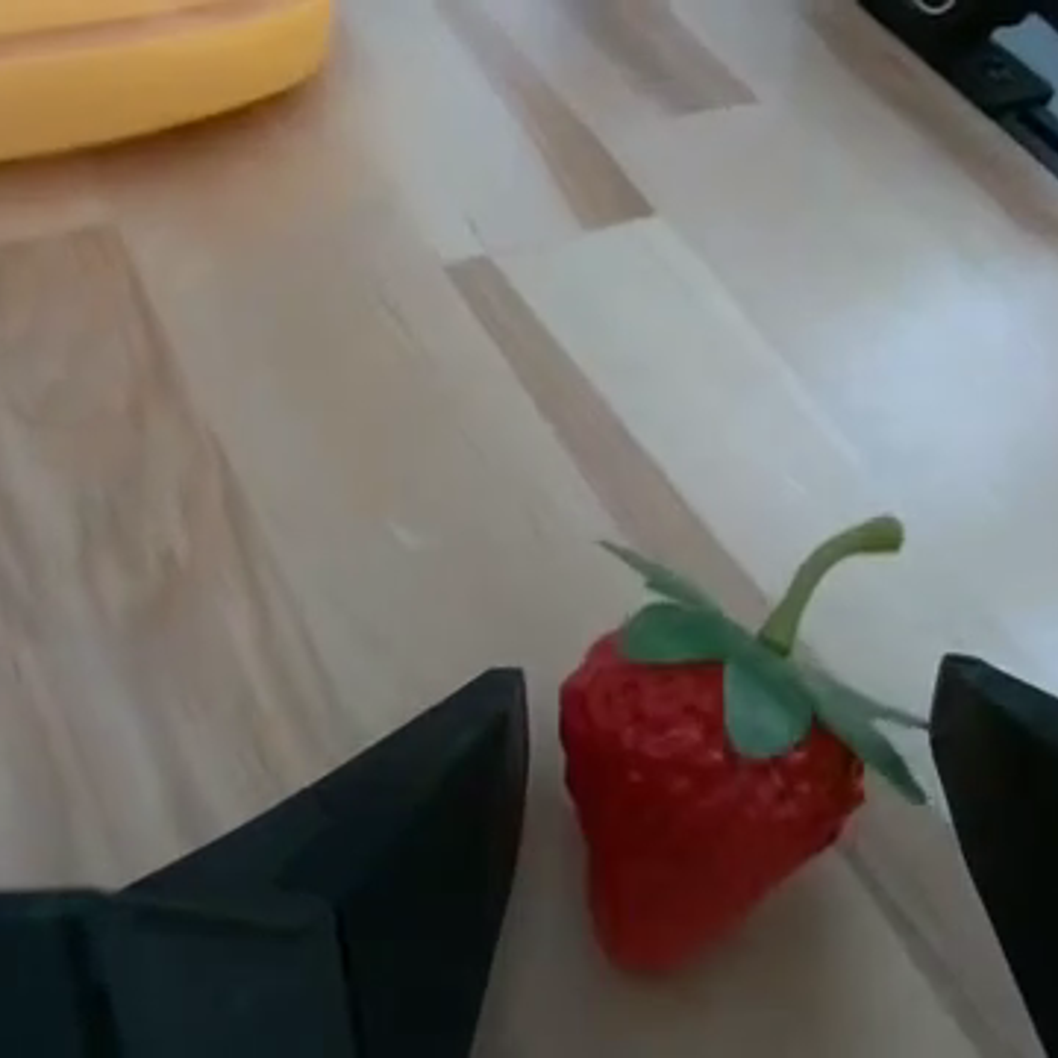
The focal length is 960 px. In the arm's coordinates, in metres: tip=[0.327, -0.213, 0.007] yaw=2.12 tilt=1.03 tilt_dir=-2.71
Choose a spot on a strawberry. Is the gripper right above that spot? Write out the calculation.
Strawberry: pixel (700, 794)
Where the gripper would land: (726, 706)
Error right in the image ≈ -0.006 m
Error up in the image ≈ -0.016 m
Image right, in the arm's axes = (cos(yaw), sin(yaw)) = (cos(2.12), sin(2.12)) = (-0.522, 0.853)
Image up, in the arm's axes = (-sin(yaw), cos(yaw)) = (-0.853, -0.522)
Move = error right · image right + error up · image up = -0.006 · (-0.522, 0.853) + (-0.016) · (-0.853, -0.522) = (0.017, 0.003) m
Target = tip + move = (0.327, -0.213) + (0.017, 0.003) = (0.344, -0.210) m
Length of the move = √(0.017² + 0.003²) = 0.017 m
Lined up (within 0.02 m)? 0.017 < 0.02, so yes
